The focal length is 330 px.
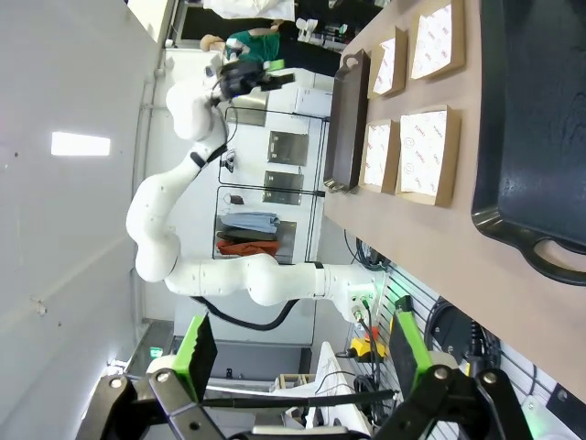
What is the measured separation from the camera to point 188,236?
418.8 centimetres

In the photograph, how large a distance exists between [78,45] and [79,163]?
0.99m

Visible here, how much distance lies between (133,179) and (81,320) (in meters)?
1.87

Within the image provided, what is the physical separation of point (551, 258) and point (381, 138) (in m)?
0.46

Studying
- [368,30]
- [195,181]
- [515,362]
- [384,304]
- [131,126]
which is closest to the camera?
[515,362]

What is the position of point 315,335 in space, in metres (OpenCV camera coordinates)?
(0.236, 1.424, 4.206)

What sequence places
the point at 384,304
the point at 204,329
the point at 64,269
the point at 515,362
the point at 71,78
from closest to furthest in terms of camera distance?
the point at 204,329 → the point at 515,362 → the point at 384,304 → the point at 71,78 → the point at 64,269

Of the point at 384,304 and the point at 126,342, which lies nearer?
the point at 384,304

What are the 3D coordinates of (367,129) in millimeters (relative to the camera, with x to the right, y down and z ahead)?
(161, -223, 728)

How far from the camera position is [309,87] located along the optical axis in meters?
4.08

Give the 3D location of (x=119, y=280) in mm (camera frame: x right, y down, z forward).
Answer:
(-2028, 600, 3390)

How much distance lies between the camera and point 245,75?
0.72 metres

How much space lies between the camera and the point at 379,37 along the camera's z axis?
2.337ft

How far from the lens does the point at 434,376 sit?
88mm

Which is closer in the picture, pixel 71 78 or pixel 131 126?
pixel 71 78

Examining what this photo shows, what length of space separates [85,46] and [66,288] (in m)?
2.00

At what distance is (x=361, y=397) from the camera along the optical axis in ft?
2.06

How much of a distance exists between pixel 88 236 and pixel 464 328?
3.05m

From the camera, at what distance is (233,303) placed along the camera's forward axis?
423.1cm

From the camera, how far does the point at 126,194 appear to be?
3.52 metres

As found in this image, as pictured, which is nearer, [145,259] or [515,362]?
[515,362]

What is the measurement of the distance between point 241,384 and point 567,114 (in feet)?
15.77

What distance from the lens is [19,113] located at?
1441 mm
